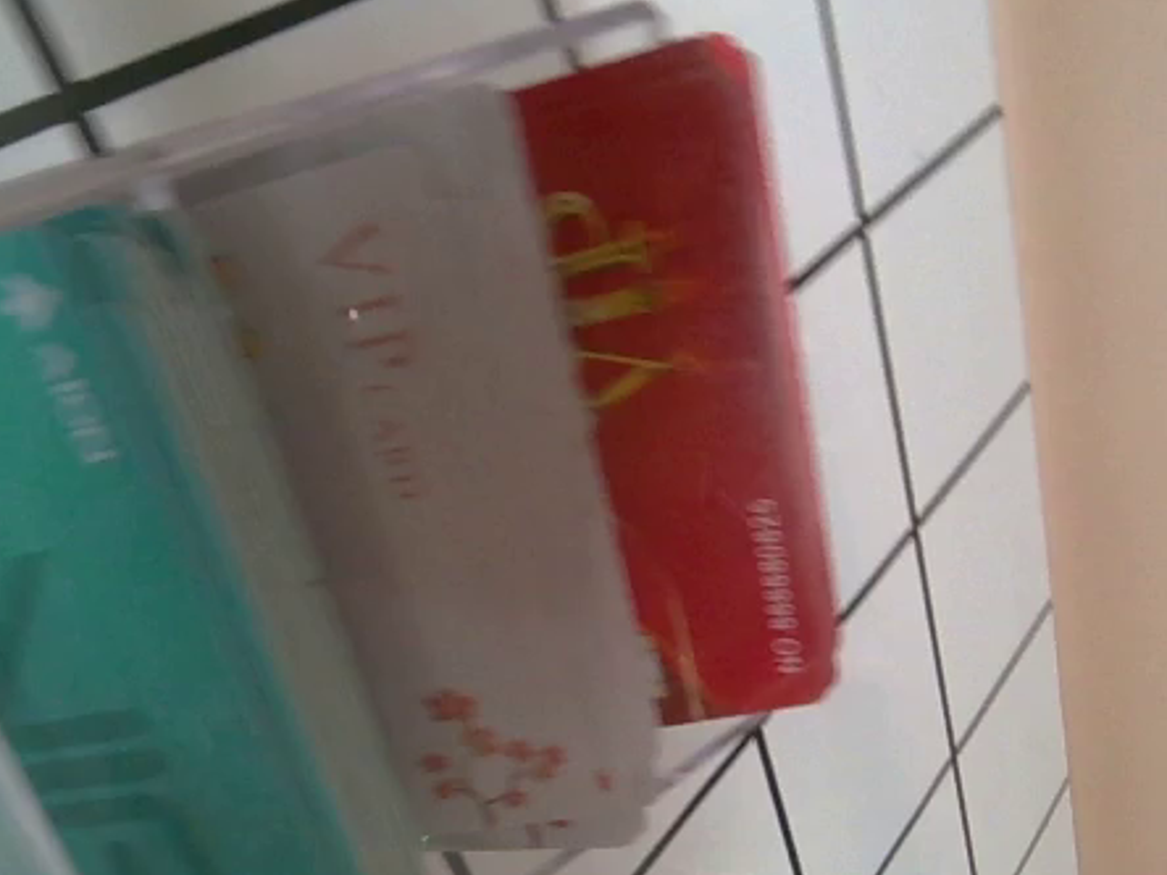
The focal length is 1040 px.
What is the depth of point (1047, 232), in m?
0.362
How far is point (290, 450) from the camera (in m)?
0.115
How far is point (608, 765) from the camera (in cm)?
13.3
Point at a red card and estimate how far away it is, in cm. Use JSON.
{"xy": [647, 169], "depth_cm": 11.9}
